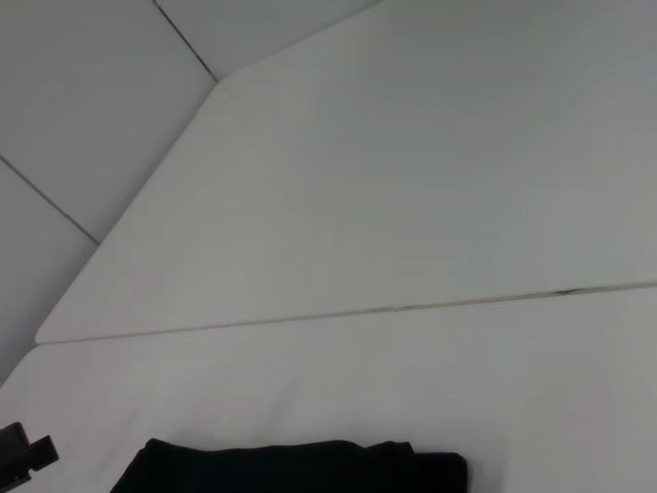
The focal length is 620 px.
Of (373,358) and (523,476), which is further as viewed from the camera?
(373,358)

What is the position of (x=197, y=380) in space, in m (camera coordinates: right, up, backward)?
(-0.118, -0.114, -0.539)

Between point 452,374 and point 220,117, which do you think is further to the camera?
point 220,117

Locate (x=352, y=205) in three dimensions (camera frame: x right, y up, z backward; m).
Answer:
(0.018, 0.041, -0.592)

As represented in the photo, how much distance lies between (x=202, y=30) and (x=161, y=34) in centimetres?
6.8

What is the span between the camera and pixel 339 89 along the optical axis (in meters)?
0.80

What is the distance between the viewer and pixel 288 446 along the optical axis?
399mm

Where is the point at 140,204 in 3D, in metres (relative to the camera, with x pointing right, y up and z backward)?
(-0.294, 0.066, -0.945)

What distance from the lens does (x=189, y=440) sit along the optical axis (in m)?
0.49

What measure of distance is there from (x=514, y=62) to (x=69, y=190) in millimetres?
649

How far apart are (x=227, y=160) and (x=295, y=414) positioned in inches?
19.67

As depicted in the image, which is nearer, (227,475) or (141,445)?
(227,475)

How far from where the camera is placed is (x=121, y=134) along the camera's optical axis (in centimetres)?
98.4

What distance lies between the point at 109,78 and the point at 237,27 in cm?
22.0

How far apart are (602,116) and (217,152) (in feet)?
1.87

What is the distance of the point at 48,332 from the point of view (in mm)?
806

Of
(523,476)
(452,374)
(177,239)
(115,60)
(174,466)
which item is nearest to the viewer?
(523,476)

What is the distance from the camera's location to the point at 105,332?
71.0 centimetres

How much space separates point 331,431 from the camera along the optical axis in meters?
0.41

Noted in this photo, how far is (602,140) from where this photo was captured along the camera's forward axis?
1.496 ft

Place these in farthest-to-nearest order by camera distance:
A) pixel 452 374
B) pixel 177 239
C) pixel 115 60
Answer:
pixel 115 60 → pixel 177 239 → pixel 452 374

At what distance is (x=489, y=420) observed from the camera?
35.0cm

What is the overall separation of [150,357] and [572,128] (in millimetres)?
436
